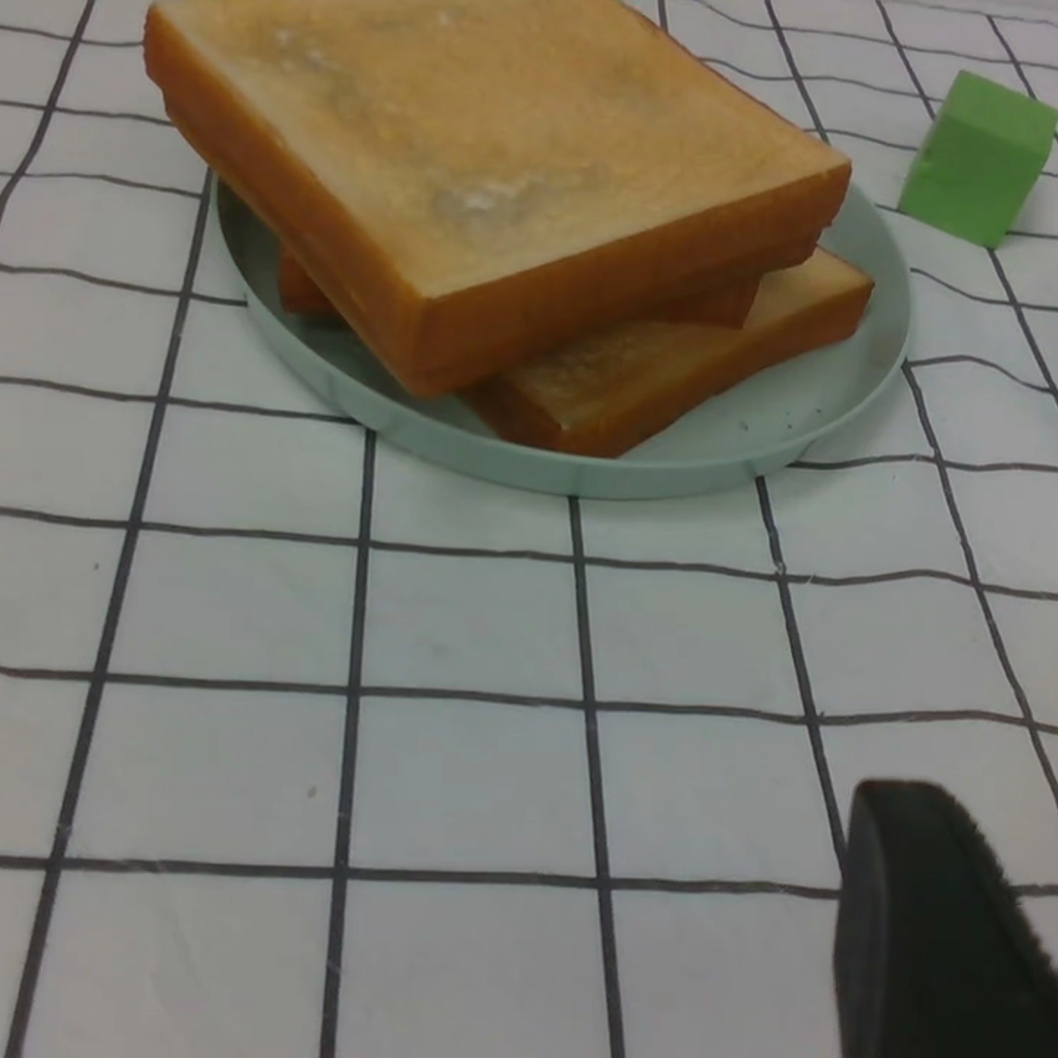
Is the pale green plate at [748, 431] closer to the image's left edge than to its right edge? no
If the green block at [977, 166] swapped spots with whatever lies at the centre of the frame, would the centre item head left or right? right
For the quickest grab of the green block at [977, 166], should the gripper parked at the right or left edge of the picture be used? right
